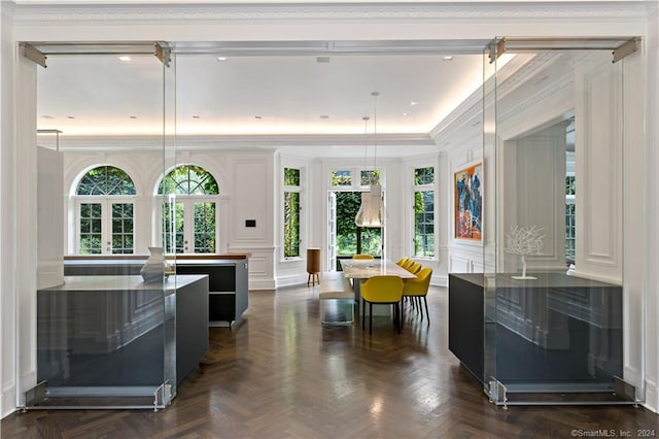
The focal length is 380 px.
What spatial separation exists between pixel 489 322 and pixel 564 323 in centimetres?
67

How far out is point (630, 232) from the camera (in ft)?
10.2

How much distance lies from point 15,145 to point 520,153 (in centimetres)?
420

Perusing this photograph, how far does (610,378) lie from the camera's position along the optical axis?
3158 mm

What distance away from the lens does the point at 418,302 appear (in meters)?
6.65

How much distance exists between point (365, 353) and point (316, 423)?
153 cm

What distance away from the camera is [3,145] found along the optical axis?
2.91 meters

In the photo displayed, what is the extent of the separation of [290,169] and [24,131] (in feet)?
21.6

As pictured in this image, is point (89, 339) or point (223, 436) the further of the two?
point (89, 339)

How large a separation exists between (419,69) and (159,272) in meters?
3.94

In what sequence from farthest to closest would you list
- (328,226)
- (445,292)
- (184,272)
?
(328,226) → (445,292) → (184,272)

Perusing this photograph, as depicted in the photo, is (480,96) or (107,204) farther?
(480,96)

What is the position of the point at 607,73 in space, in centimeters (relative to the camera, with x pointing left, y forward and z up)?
(-234, 322, 123)

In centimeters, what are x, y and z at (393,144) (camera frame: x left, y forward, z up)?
(-138, 820, 160)

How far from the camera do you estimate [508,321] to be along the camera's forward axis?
3.19 meters

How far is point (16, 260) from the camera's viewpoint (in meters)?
2.99

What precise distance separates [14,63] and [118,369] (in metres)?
2.56

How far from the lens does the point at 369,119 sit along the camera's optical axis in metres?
7.29

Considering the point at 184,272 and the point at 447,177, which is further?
the point at 447,177

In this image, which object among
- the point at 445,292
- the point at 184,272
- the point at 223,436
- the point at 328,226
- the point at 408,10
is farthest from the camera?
the point at 328,226

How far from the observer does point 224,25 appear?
10.1ft

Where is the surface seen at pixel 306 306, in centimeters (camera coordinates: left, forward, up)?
(41, 671, -153)

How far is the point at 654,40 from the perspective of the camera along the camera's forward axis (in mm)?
2941
